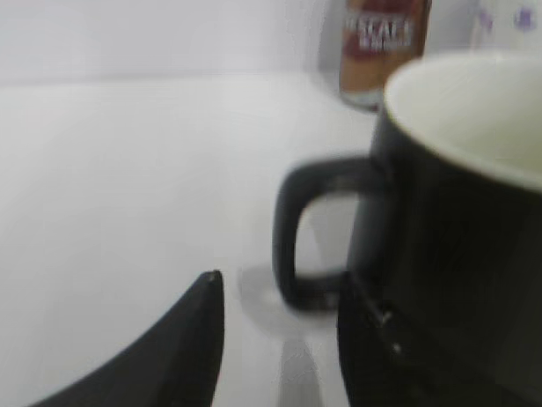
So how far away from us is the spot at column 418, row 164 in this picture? ~0.11 metres
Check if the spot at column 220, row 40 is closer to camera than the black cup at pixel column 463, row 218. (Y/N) N
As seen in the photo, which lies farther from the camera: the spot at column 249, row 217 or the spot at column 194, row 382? the spot at column 249, row 217
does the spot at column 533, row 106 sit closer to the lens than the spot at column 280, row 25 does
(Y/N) Y
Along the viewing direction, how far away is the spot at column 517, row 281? ~0.10 metres
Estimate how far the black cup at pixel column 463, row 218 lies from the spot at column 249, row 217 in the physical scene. ~0.13 metres
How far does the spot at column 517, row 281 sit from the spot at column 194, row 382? ~0.08 metres
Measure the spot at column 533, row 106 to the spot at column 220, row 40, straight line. ~0.26 metres
